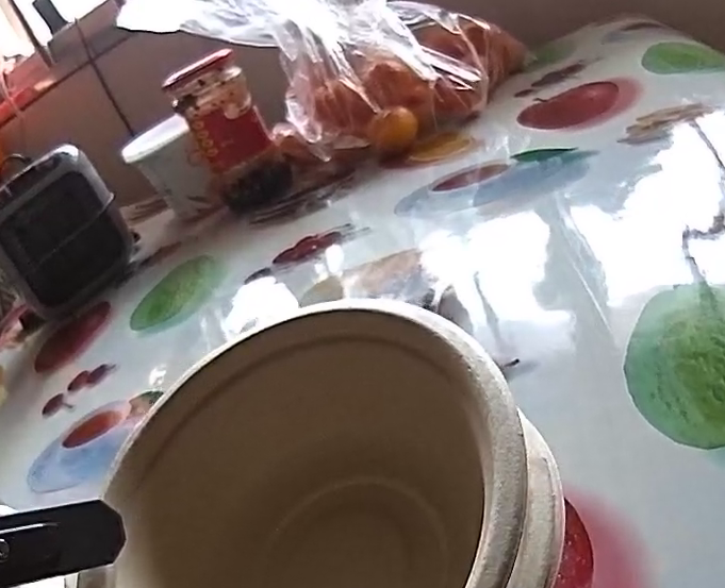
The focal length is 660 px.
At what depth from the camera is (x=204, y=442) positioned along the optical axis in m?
0.200

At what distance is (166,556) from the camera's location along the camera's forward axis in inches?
7.11

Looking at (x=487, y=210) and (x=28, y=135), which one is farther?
(x=28, y=135)

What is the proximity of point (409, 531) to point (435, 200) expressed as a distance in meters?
0.276

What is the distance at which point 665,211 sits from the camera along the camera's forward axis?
1.004 ft

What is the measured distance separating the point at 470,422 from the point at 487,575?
48 mm

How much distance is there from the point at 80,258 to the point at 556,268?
43.1 centimetres

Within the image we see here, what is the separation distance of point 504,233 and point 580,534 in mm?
200

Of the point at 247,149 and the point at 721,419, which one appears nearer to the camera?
the point at 721,419

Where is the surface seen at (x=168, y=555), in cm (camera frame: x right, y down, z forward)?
(-6.0, 7.6, 18.1)

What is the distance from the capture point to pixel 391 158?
1.724 feet

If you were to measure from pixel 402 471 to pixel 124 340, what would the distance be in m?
0.328

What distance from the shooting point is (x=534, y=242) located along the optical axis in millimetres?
331

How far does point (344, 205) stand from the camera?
1.569ft

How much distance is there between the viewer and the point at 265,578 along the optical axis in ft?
0.619

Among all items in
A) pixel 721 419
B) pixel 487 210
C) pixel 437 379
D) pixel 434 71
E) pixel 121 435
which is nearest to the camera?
pixel 437 379

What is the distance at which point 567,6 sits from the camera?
673 millimetres

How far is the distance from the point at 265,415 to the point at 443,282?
0.516ft

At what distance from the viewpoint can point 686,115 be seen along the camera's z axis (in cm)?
38.0

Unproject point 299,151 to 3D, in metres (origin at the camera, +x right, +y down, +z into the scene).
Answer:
(-0.056, -0.127, 0.570)

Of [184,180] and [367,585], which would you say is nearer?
[367,585]

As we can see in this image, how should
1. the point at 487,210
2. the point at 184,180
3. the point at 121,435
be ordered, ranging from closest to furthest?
the point at 121,435 < the point at 487,210 < the point at 184,180

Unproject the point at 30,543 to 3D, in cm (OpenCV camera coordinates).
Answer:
(-8.6, 5.8, 14.3)
